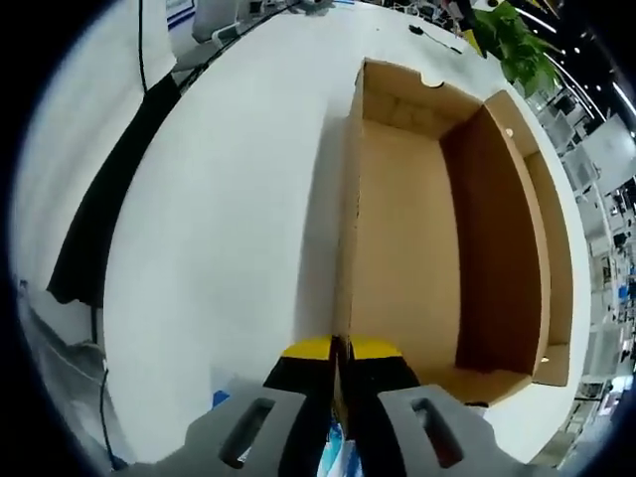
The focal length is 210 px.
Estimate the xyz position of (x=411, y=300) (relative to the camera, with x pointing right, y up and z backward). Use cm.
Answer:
(7.1, -5.3, -17.7)

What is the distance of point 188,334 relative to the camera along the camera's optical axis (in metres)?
0.141

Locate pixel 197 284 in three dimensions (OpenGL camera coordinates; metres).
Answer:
(-0.121, -0.038, -0.155)

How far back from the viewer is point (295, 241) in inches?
7.06

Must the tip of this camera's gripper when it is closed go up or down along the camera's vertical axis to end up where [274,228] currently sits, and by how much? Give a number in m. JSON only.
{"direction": "up", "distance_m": 0.068}

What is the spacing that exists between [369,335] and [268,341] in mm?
84

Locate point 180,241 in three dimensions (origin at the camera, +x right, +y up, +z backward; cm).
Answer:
(-14.6, 0.0, -16.2)

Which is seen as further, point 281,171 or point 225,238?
point 281,171

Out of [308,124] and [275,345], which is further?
[308,124]

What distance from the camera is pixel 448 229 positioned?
0.670 feet

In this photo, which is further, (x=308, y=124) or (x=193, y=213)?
(x=308, y=124)

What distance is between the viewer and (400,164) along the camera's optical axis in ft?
0.711

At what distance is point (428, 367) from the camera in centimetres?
16.1

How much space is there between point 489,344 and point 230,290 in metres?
0.247

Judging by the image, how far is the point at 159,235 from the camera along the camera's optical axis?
15.9 cm

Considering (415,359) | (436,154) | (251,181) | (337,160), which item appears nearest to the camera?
(415,359)

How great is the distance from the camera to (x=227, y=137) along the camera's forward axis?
0.652 ft

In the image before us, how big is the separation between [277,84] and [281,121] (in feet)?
0.301

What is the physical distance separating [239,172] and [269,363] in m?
0.181

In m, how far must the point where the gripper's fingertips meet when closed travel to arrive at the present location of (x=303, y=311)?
0.051

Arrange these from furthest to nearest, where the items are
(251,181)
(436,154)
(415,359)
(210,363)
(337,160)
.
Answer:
1. (436,154)
2. (337,160)
3. (251,181)
4. (415,359)
5. (210,363)

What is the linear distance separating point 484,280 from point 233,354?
246 mm

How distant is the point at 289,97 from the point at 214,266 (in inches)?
9.05

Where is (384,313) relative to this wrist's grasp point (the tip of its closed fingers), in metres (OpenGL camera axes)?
(0.032, -0.006, -0.043)

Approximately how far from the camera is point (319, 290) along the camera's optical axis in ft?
0.561

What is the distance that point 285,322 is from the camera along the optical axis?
0.160 meters

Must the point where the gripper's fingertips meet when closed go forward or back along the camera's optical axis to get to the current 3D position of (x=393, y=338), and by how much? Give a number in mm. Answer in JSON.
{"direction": "forward", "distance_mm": 38}
